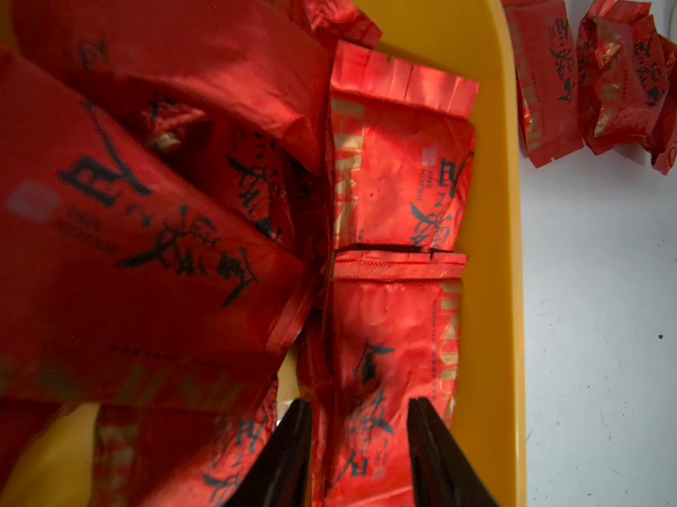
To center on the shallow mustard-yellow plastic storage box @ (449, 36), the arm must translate right.
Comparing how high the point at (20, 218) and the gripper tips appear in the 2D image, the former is higher.
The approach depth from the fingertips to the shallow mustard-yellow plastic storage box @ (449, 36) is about 6.4 centimeters.
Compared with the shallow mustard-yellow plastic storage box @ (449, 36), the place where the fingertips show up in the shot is lower.
